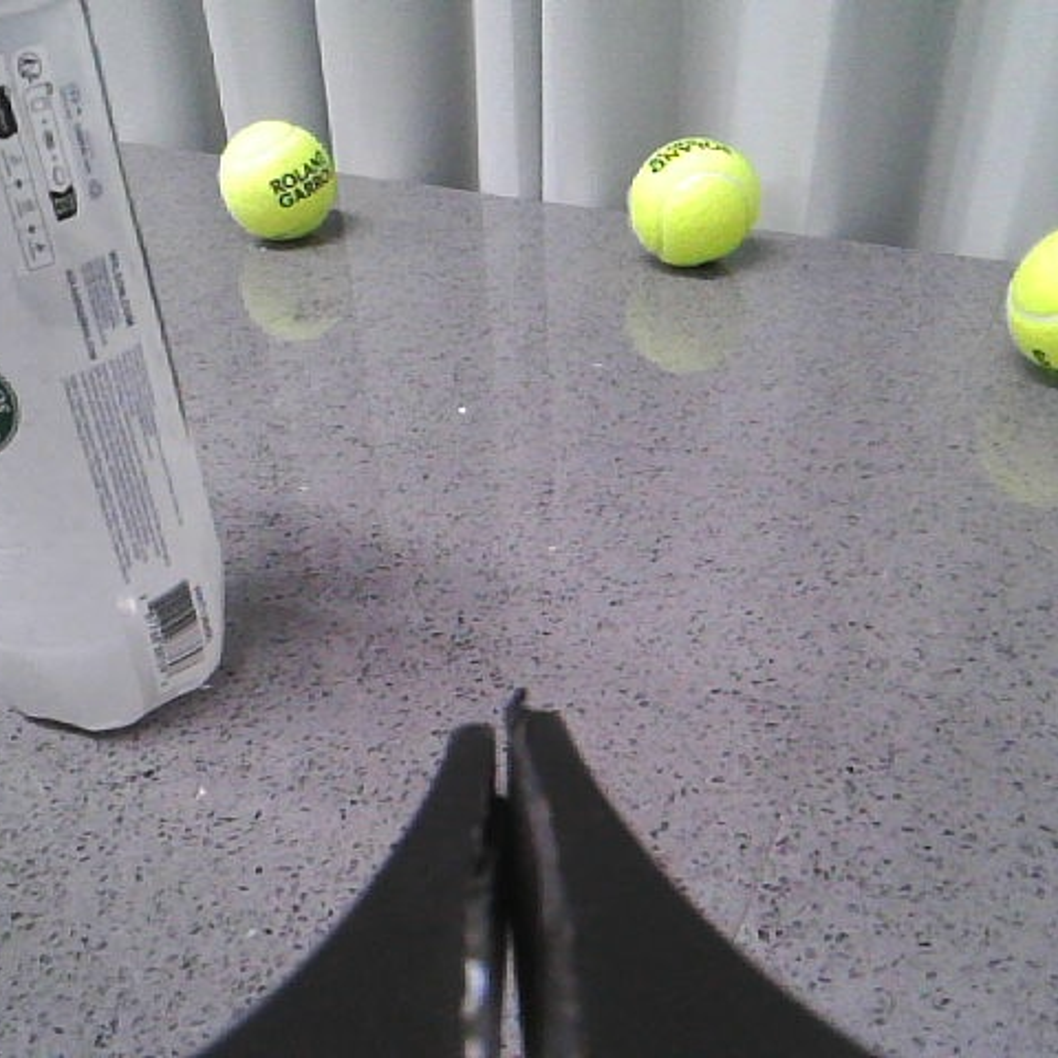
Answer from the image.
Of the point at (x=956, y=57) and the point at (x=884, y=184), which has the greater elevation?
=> the point at (x=956, y=57)
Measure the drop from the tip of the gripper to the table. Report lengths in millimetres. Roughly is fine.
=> 144 mm
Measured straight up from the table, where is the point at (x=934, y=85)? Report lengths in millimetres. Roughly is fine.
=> 79 mm
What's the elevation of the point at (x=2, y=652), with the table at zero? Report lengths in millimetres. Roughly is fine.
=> 33 mm
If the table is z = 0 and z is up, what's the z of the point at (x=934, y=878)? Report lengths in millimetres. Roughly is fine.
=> 0 mm
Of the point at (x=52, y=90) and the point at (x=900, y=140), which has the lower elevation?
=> the point at (x=900, y=140)
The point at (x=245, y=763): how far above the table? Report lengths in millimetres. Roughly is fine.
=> 0 mm
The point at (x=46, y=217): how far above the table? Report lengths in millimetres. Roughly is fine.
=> 155 mm
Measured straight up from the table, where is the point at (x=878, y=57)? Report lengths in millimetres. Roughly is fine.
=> 96 mm
